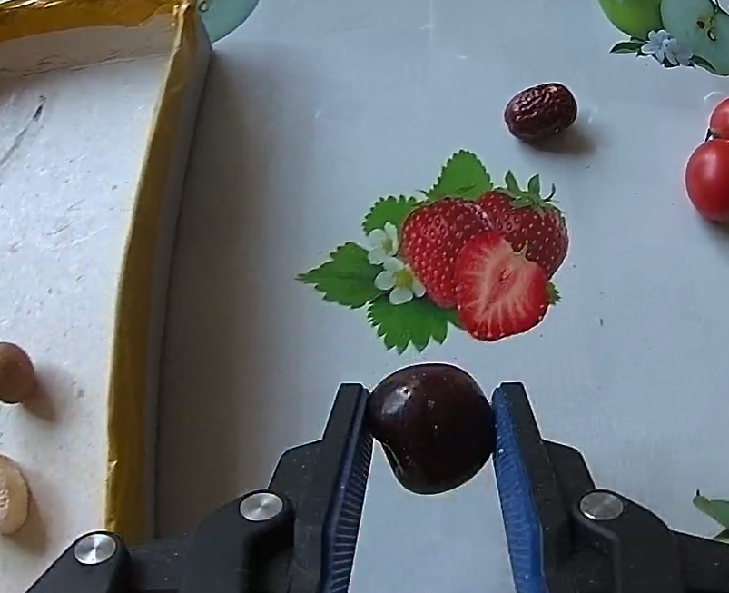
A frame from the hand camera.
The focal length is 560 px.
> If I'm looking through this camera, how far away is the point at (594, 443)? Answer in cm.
~16.6cm
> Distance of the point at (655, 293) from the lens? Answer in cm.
~18.4cm
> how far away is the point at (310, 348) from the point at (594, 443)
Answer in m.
~0.099m
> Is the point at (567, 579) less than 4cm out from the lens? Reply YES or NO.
NO
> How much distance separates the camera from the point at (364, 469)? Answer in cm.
~10.8cm
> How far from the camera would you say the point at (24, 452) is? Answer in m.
~0.173m
